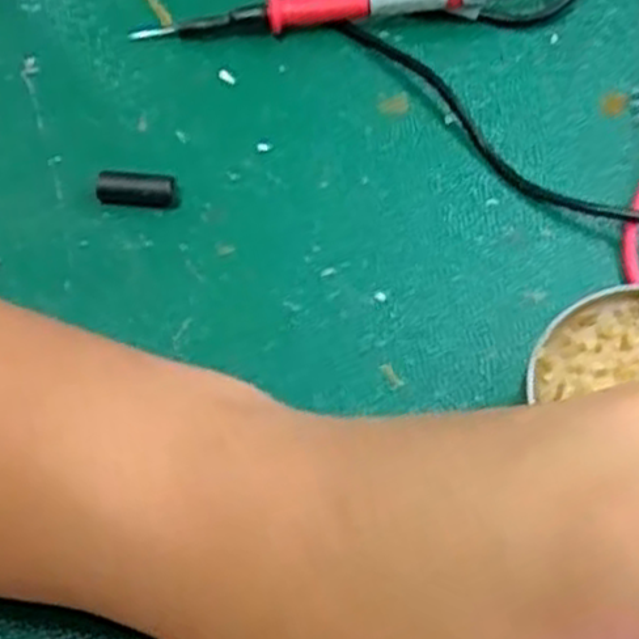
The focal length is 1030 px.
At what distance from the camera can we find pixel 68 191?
30.4 cm

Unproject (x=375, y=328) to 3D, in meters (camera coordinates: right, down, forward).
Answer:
(0.015, 0.002, 0.283)

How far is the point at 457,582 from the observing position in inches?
5.99

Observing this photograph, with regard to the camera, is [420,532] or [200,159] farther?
[200,159]

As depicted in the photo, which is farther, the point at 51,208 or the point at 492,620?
the point at 51,208

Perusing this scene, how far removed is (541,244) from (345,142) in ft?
0.223

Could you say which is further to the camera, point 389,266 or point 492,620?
point 389,266

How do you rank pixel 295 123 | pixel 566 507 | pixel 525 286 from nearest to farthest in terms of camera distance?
pixel 566 507, pixel 525 286, pixel 295 123

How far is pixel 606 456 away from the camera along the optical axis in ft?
0.503

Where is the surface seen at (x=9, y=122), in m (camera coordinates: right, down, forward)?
(-0.097, -0.062, 0.318)

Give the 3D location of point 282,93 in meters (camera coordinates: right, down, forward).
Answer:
(-0.012, -0.072, 0.331)

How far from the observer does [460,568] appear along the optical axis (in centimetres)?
15.2

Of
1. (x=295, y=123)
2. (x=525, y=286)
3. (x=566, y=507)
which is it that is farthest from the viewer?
(x=295, y=123)

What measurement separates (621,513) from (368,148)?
0.635 feet

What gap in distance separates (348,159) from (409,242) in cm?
3.7

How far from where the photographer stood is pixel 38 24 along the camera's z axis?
346 millimetres

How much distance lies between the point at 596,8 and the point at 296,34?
0.337 ft

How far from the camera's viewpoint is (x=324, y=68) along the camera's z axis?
1.104 feet

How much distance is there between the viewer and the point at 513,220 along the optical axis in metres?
0.305

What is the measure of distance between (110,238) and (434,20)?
0.134 meters

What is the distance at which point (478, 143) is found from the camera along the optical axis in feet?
1.039

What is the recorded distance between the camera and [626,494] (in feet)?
0.483
